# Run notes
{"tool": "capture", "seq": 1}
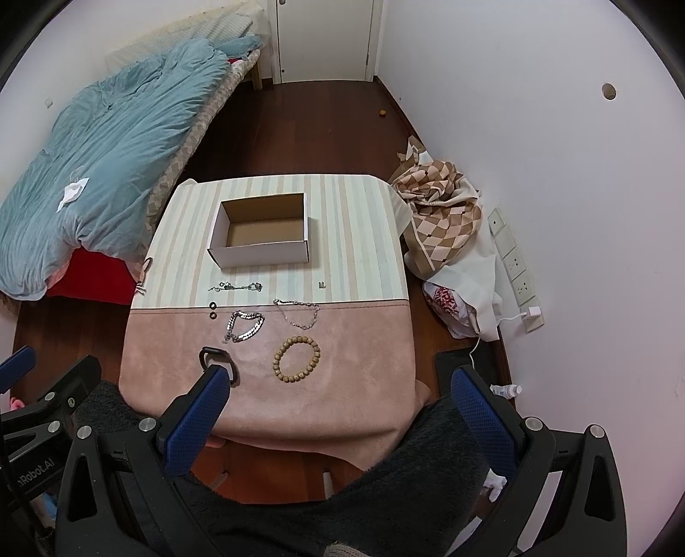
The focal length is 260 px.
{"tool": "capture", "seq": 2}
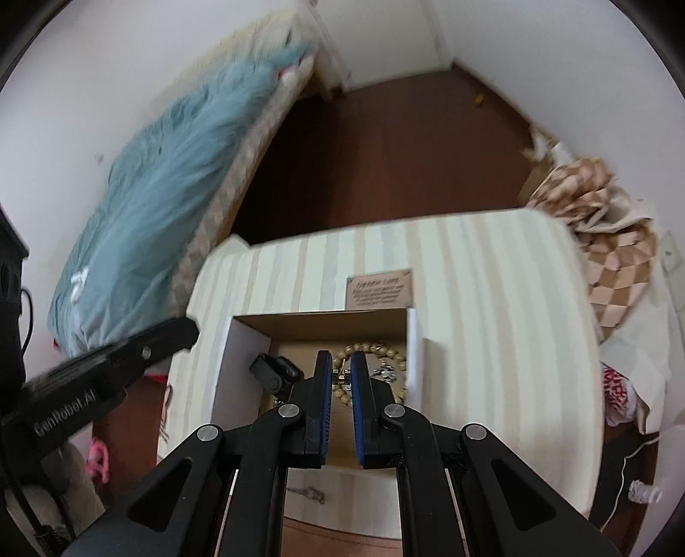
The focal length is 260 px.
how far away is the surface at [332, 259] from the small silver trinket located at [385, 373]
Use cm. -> about 15.5 centimetres
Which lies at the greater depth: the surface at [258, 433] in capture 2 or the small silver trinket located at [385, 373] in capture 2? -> the small silver trinket located at [385, 373] in capture 2
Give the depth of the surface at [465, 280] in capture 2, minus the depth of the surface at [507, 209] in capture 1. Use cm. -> -49.1 centimetres
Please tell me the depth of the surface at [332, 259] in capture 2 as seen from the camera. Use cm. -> about 32.5 centimetres
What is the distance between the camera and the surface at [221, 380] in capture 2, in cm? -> about 22.4 centimetres
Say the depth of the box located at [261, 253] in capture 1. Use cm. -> about 45.6 centimetres
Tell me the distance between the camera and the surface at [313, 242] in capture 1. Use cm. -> about 52.0 centimetres
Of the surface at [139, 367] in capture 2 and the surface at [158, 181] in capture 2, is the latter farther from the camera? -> yes
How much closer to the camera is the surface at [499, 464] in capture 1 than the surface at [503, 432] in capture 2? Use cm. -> 10.9 centimetres
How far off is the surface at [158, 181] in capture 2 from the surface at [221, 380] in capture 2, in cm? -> about 54.1 centimetres
